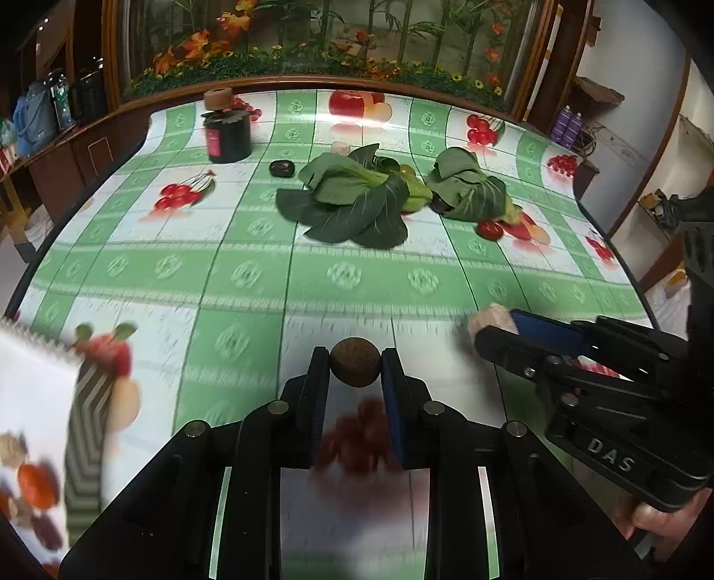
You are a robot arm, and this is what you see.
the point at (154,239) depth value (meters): 0.192
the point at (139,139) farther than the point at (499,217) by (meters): 0.055
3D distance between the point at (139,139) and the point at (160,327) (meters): 0.401
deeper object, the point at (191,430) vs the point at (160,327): point at (160,327)
